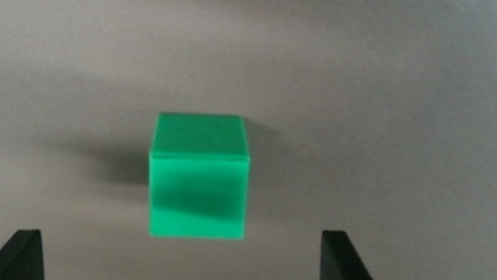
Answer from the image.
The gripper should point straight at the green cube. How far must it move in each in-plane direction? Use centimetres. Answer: Right by 0.6 centimeters / up by 3.1 centimeters.
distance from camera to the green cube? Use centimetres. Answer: 16.0 centimeters.
